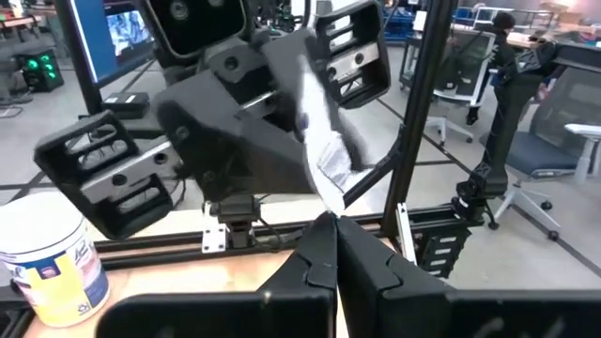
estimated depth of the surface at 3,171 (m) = 2.4
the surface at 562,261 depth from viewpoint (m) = 1.8
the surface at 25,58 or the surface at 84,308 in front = surface at 84,308
